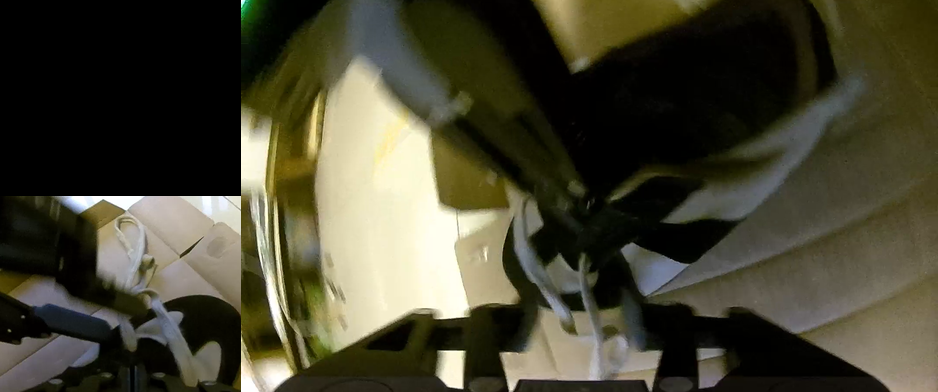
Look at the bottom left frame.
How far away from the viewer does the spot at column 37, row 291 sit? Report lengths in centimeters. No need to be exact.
31cm, roughly.

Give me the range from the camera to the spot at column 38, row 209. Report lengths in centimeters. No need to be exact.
It's about 8cm away.

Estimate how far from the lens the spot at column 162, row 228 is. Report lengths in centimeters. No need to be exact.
29cm.

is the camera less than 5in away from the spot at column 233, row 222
no

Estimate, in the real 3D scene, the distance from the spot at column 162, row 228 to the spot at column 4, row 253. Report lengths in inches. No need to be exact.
9in or so.

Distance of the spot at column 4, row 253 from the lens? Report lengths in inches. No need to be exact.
I'd estimate 4in.

